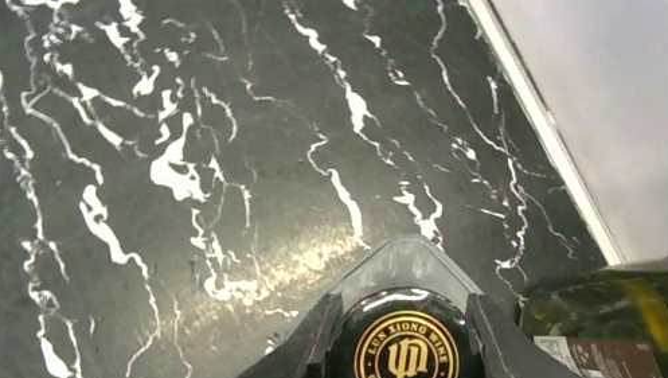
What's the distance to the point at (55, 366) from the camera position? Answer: 36.0cm
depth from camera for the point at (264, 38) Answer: 41.5cm
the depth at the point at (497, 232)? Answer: 39.3cm
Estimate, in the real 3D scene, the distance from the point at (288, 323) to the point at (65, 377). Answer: 13.1cm
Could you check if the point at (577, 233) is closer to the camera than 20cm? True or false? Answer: False
